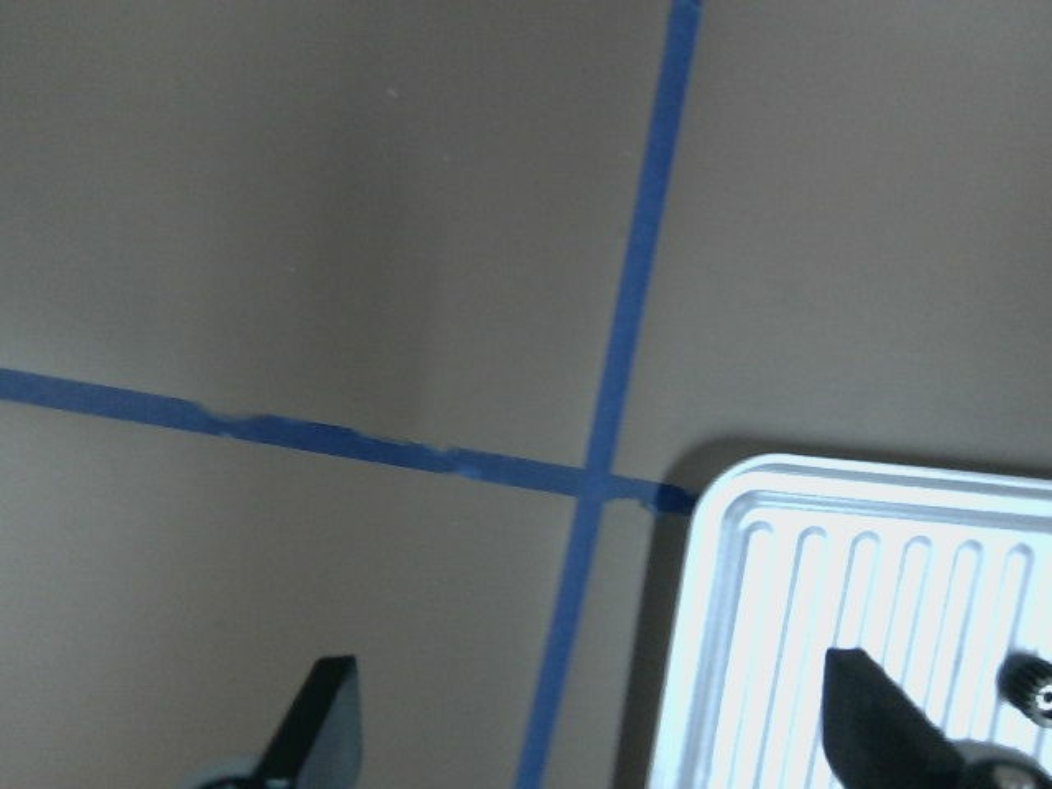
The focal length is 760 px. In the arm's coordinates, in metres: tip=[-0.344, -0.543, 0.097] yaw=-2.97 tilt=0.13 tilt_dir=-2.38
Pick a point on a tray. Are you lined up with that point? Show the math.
Tray: pixel (789, 625)
Spot straight below the gripper: (532, 547)
Gap right in the picture: about 0.093 m
Gap up in the picture: about -0.032 m
Picture right, in the arm's axes = (cos(yaw), sin(yaw)) = (cos(-2.97), sin(-2.97)) = (-0.985, -0.171)
Picture up, in the arm's axes = (-sin(yaw), cos(yaw)) = (0.171, -0.985)
Move = gap right * picture right + gap up * picture up = 0.093 * (-0.985, -0.171) + (-0.032) * (0.171, -0.985) = (-0.097, 0.016) m
Target = tip + move = (-0.344, -0.543) + (-0.097, 0.016) = (-0.441, -0.527) m
Distance to move = sqrt((-0.097)^2 + 0.016^2) = 0.098 m
Lined up (within 0.02 m)? 0.098 >= 0.02, so no
